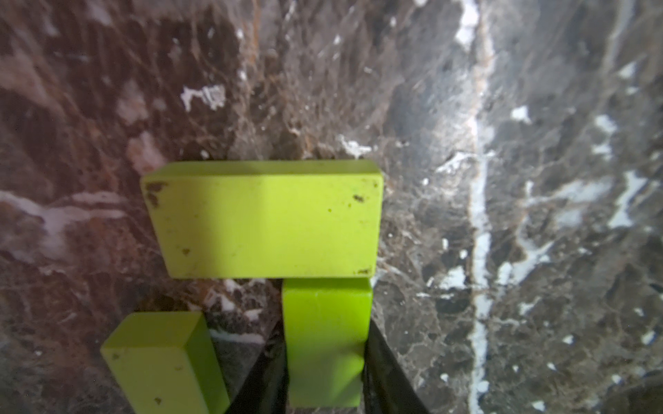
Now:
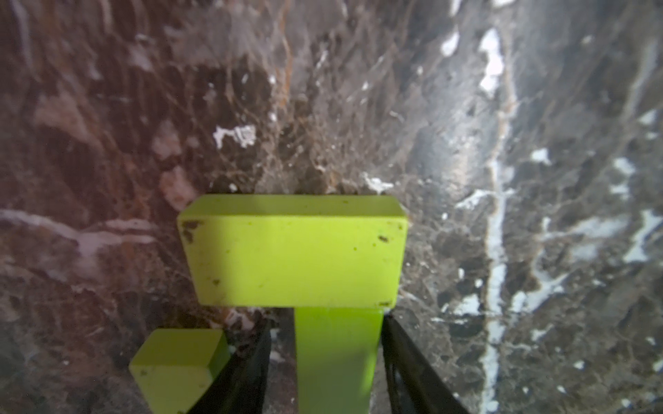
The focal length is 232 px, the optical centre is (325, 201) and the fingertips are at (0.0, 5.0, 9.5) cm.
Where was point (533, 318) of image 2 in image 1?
[520, 290]
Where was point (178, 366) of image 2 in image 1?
[152, 347]
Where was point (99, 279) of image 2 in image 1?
[68, 259]
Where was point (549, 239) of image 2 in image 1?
[533, 204]
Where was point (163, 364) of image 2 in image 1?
[136, 346]
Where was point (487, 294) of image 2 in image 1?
[473, 266]
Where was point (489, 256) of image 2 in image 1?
[473, 225]
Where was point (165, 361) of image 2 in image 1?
[140, 343]
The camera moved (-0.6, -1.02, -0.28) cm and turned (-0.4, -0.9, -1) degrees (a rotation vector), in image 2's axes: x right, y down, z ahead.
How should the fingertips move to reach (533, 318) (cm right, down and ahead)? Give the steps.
Same point in image 1: (520, 290)
Lens distortion: small
Corrected for the turn = (520, 290) rotated by (0.4, 0.9, 1) degrees = (524, 293)
Disparity in y = 293 - 318 = -25 px
Pixels from centre = 293 - 201 = 92 px
Depth = (focal length * move down - pixels from centre * move ahead) / disparity = (232 * (-1.02) - 92 * (-0.28)) / (-25) = (-236.64 - (-25.76)) / (-25) = -210.88 / (-25) = 8.4 cm
Right of the camera ≈ 7.6 cm
Down from the camera ≈ 4.0 cm
From the fingertips = (right, down, depth) - fingertips = (7.6, 4.0, 8.4) - (0.0, 5.0, 9.5) = (7.6, -1.0, -1.1) cm
Would closing now pinch that exact spot? no
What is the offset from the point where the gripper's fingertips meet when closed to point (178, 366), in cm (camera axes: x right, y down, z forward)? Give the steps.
Same point in image 1: (152, 347)
Lens distortion: small
Corrected for the turn = (152, 347) rotated by (0.4, 0.9, 1) degrees = (156, 340)
Disparity in y = 340 - 366 = -26 px
Pixels from centre = 340 - 201 = 139 px
Depth = (focal length * move down - pixels from centre * move ahead) / disparity = (232 * (-1.02) - 139 * (-0.28)) / (-26) = (-236.64 - (-38.92)) / (-26) = -197.72 / (-26) = 7.6 cm
Right of the camera ≈ -4.9 cm
Down from the camera ≈ 5.1 cm
From the fingertips = (right, down, depth) - fingertips = (-4.9, 5.1, 7.6) - (0.0, 5.0, 9.5) = (-4.9, 0.1, -1.9) cm
Would closing now pinch that exact spot? maybe
